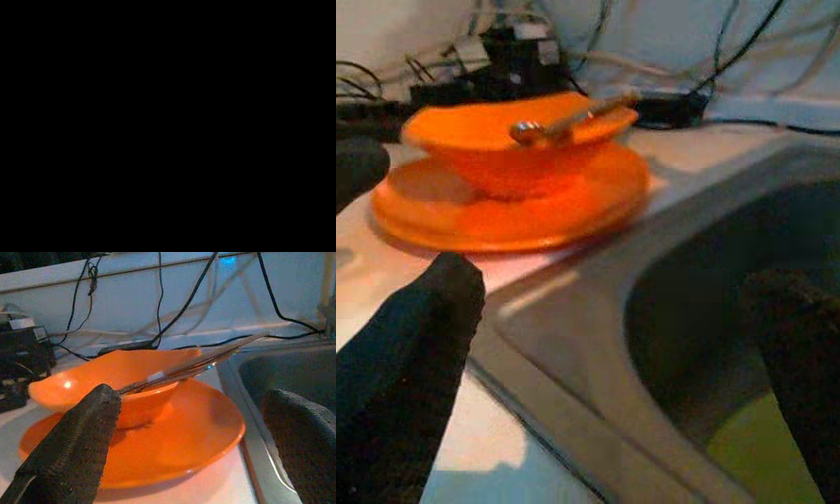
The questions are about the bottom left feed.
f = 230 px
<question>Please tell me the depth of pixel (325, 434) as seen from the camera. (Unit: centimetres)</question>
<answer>approx. 6.3 centimetres</answer>
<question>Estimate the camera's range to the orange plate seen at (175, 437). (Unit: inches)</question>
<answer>approx. 9.2 inches</answer>
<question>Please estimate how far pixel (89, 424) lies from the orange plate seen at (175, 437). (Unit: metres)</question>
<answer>approx. 0.171 metres</answer>
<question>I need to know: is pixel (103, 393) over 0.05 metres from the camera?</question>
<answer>yes</answer>
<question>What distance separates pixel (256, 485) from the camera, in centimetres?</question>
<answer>approx. 17.2 centimetres</answer>
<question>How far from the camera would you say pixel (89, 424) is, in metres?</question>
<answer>approx. 0.074 metres</answer>
